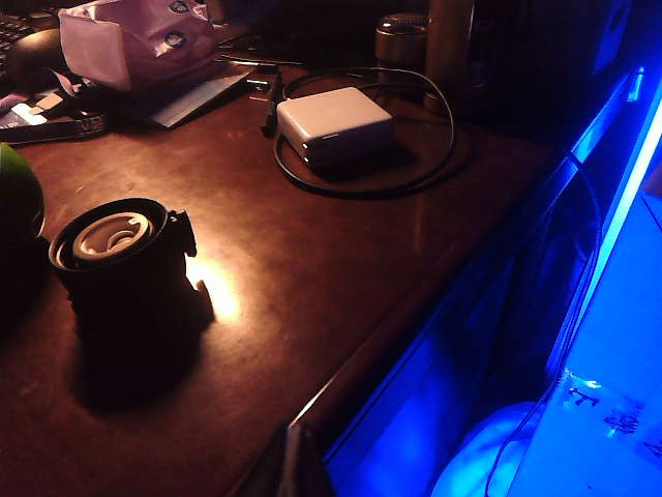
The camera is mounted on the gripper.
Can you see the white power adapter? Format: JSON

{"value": true}

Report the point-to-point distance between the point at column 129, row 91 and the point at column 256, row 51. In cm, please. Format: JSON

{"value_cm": 19.9}

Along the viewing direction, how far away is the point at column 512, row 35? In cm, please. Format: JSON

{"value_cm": 40.2}

